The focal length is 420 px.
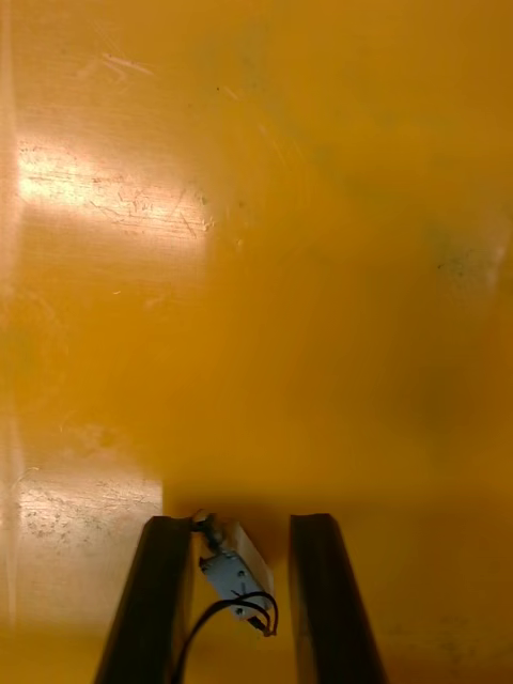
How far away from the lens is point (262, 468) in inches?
4.11

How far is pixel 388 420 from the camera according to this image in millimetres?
102

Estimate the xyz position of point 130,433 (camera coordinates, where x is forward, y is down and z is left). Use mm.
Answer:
(102, 25, 28)

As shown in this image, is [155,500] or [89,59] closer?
[89,59]

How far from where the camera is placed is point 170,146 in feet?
0.282

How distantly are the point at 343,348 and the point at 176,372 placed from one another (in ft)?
0.128

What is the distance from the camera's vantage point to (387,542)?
110 millimetres

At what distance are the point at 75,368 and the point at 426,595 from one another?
0.112 m

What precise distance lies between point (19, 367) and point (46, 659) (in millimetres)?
88

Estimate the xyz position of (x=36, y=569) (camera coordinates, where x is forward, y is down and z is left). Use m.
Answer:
(0.111, 0.063, 0.056)

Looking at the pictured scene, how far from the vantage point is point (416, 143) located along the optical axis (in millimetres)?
87

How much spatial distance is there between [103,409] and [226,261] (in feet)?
0.151

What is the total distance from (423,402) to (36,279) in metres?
0.094

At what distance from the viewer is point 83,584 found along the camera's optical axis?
4.42 inches

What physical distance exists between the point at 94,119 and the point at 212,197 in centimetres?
2.8

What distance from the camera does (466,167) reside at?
0.088 metres

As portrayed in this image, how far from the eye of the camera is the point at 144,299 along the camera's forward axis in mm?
94

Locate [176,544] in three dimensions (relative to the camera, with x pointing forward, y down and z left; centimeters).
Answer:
(8.9, 4.5, 1.5)

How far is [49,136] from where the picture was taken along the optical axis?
0.085m

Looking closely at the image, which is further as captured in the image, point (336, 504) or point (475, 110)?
point (336, 504)
